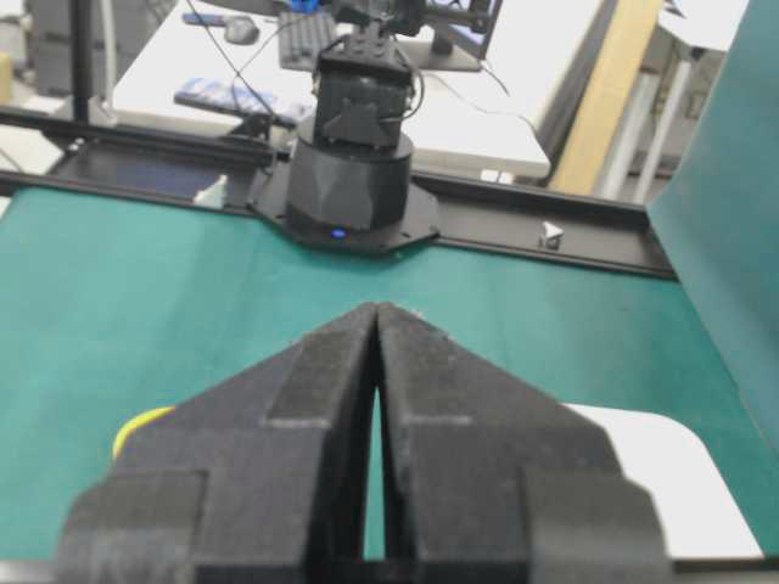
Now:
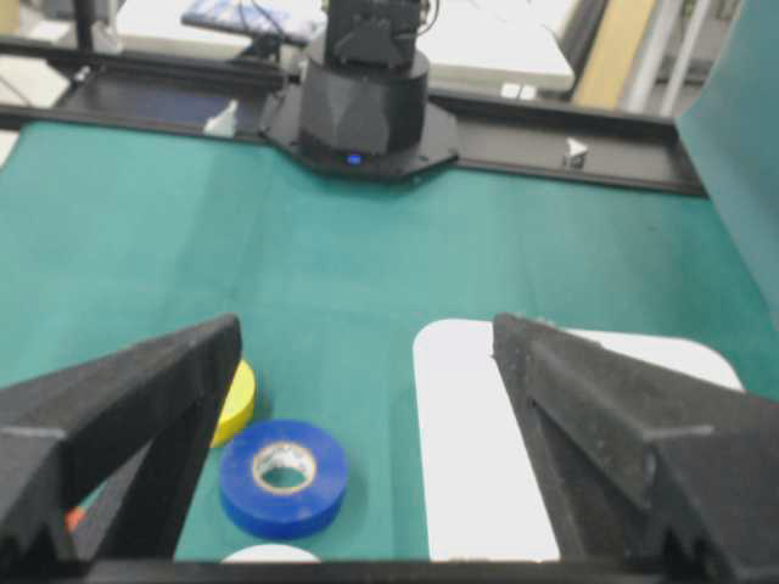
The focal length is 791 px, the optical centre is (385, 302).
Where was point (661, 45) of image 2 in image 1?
[633, 140]
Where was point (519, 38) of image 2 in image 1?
[498, 127]
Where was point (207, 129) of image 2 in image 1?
[197, 200]
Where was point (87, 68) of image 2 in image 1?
[80, 140]
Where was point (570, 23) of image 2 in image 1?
[546, 116]
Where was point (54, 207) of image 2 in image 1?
[43, 269]
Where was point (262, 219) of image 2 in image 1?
[247, 288]
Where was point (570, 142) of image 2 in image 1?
[546, 225]
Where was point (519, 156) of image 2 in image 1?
[497, 236]
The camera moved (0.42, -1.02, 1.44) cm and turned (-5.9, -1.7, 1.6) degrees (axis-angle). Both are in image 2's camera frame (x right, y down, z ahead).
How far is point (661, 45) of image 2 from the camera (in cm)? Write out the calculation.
Match in image 1: (633, 140)
Lens distortion: small
Without the rotation = (633, 140) rotated by (5.9, 1.7, -1.6) degrees = (660, 43)
Disparity in y = 43 - 45 = -2 px, too small to triangulate
Depth: about 228.7 cm
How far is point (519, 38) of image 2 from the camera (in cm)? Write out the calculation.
Match in image 1: (498, 127)
Lens distortion: small
Without the rotation = (498, 127) rotated by (5.9, 1.7, -1.6) degrees = (519, 35)
Disparity in y = 35 - 38 = -3 px, too small to triangulate
Depth: about 124.1 cm
